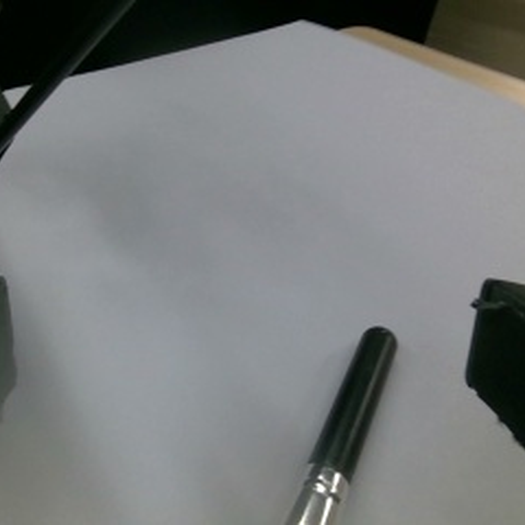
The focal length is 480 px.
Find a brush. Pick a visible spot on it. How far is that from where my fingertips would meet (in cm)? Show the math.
Where the fingertips would meet: at (233, 289), depth ≈ 11.2 cm
Brush: at (351, 423), depth ≈ 18.6 cm
Forward = object depth − fingertip depth = 18.6 − 11.2 = 7.4 cm
Right of the fingertips ≈ 5.2 cm
Down from the fingertips ≈ 5.7 cm
Distance = √(forward² + right² + down²) = √(7.4² + 5.2² + 5.7²) = 10.7 cm
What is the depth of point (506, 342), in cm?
8.0
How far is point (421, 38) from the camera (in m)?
1.247
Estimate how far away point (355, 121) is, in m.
0.395
